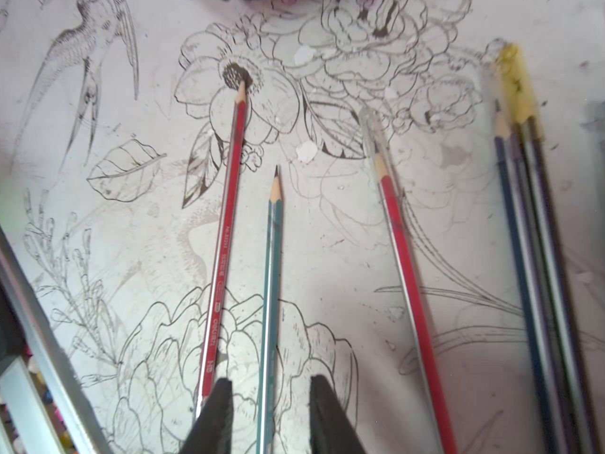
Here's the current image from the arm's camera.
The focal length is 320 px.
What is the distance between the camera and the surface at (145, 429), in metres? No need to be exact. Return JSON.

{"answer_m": 0.16}

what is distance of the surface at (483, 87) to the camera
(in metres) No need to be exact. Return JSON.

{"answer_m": 0.17}

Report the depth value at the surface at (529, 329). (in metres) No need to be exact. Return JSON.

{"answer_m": 0.14}

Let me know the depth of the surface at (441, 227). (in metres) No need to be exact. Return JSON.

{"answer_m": 0.16}

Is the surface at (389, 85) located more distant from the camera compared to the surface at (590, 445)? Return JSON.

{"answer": true}

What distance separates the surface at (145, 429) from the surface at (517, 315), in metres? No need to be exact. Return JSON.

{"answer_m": 0.19}

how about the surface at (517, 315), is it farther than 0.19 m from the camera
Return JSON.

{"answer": false}

